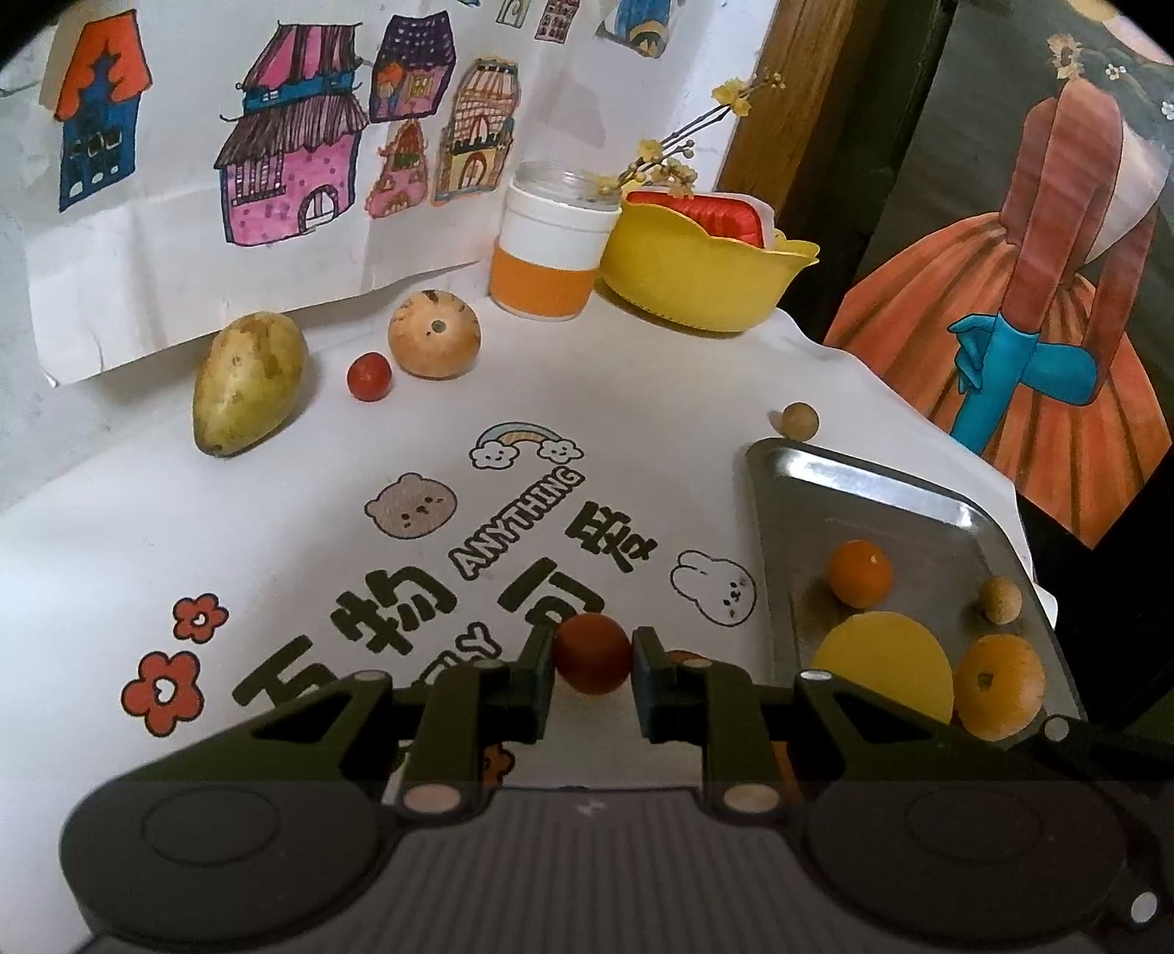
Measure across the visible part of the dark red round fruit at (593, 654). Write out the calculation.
Real size ≈ 2.3 cm
Endpoints: (593, 613), (593, 695)
Size in the image = 695 - 613 = 82 px
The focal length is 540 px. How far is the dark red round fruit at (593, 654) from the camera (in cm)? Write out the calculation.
Distance from the camera = focal length * real size / size in the image = 540 * 2.3 / 82 = 15.1 cm
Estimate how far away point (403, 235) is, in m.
0.283
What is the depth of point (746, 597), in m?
0.232
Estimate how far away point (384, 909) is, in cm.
3.9
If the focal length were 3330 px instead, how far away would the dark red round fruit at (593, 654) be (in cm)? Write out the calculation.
Distance from the camera = focal length * real size / size in the image = 3330 * 2.3 / 82 = 93.4 cm
